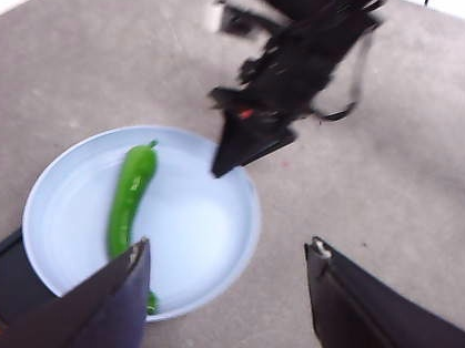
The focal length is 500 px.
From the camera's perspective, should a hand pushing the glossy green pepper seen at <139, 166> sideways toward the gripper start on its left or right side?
Left
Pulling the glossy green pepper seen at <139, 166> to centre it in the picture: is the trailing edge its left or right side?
Left
